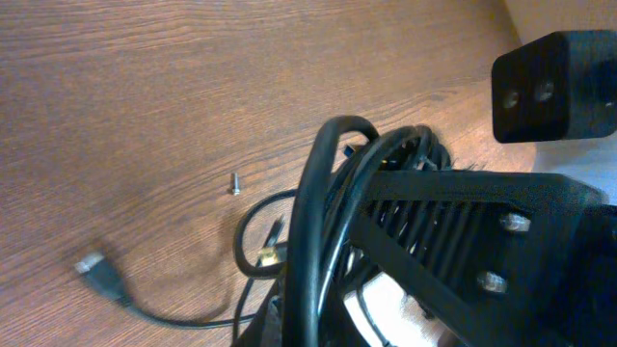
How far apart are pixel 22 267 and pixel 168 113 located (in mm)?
163

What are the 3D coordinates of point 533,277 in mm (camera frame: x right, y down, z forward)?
(70, 32, 97)

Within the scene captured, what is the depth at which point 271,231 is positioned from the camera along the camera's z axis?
331mm

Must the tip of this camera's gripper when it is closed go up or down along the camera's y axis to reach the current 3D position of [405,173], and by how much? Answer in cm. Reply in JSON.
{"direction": "up", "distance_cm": 3.4}

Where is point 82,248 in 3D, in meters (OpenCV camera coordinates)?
(-0.179, 0.058, 0.245)

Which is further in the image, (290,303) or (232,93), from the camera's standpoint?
(232,93)

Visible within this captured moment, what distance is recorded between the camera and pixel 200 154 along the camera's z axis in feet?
1.007

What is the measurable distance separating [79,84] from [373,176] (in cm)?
27.8

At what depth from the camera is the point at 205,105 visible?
0.319m

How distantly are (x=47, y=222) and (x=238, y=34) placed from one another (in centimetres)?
25.8

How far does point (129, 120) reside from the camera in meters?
0.280

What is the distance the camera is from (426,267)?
11.2cm

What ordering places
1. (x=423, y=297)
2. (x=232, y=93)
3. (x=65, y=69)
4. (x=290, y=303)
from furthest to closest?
(x=232, y=93) > (x=65, y=69) > (x=423, y=297) > (x=290, y=303)

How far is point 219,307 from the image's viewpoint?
0.951 ft

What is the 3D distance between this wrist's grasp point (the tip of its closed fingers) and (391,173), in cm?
5.0

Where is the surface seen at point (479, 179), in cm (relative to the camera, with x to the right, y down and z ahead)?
(5.7, 0.2, 10.4)

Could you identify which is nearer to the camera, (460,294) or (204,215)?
(460,294)

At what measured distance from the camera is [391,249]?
0.110 metres

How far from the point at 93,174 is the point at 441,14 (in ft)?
2.052

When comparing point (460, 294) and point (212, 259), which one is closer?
point (460, 294)

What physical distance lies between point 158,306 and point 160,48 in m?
0.241

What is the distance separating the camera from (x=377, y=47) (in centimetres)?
47.8

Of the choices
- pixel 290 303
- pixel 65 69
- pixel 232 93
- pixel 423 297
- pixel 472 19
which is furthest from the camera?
pixel 472 19

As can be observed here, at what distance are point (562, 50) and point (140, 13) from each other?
0.337m

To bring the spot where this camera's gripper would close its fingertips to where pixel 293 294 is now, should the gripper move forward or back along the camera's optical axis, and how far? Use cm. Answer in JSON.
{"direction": "back", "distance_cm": 2.8}

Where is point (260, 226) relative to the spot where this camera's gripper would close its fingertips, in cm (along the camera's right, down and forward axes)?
(-4.9, 2.1, 23.0)

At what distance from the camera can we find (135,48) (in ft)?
0.964
